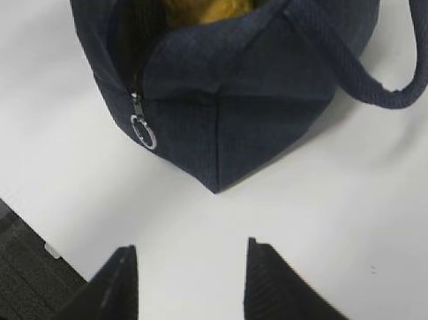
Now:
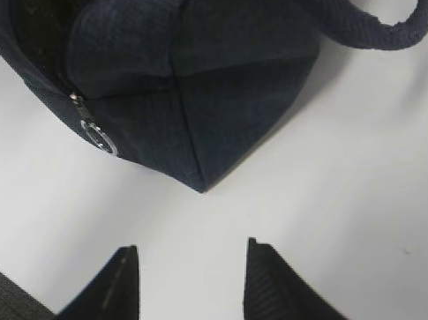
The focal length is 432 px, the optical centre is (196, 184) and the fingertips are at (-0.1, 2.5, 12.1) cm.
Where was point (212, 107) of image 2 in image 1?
[240, 125]
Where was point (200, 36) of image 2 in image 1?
[251, 71]
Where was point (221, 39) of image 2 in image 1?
[265, 76]
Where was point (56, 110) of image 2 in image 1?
[113, 103]
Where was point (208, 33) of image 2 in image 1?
[257, 71]
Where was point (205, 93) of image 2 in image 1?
[237, 113]
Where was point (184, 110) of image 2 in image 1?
[218, 123]
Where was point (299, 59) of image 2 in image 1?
[316, 101]
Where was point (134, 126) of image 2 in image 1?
[174, 128]
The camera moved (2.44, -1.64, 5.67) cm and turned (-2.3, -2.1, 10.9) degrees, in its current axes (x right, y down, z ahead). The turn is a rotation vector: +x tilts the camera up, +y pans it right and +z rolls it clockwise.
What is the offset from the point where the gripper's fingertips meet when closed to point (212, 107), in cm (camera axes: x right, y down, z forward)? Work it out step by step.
Same point in image 1: (240, 125)
Lens distortion: small
Without the rotation = (240, 125) rotated by (2.3, 2.1, -10.9) degrees = (243, 98)
Shift in x = 243 - 212 = 31 px
Pixels from centre = 243 - 196 = 47 px
Depth = (focal length · move right - pixels from centre · move ahead) / shift = (432 · 2.44 - 47 · 5.67) / 31 = (1054.08 - 266.49) / 31 = 787.59 / 31 = 25.4 cm
Right of the camera = (x - centre x) · depth / focal length = (212 - 196) · 25.4 / 432 = 0.9 cm
Down from the camera = (y - centre y) · depth / focal length = (107 - 184) · 25.4 / 432 = -4.5 cm
From the fingertips = (right, down, depth) - fingertips = (0.9, -4.5, 25.4) - (-0.1, 2.5, 12.1) = (1.0, -7.0, 13.3) cm
Between the fingers? no
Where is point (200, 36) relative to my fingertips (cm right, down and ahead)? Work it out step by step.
Same point in image 1: (251, 71)
Lens distortion: small
Without the rotation = (251, 71) rotated by (2.3, 2.1, -10.9) degrees = (243, 42)
Shift in x = 243 - 200 = 43 px
Pixels from centre = 243 - 196 = 47 px
Depth = (focal length · move right - pixels from centre · move ahead) / shift = (432 · 2.44 - 47 · 5.67) / 43 = (1054.08 - 266.49) / 43 = 787.59 / 43 = 18.3 cm
Right of the camera = (x - centre x) · depth / focal length = (200 - 196) · 18.3 / 432 = 0.2 cm
Down from the camera = (y - centre y) · depth / focal length = (36 - 184) · 18.3 / 432 = -6.3 cm
From the fingertips = (right, down, depth) - fingertips = (0.2, -6.3, 18.3) - (-0.1, 2.5, 12.1) = (0.3, -8.8, 6.2) cm
Between the fingers? no
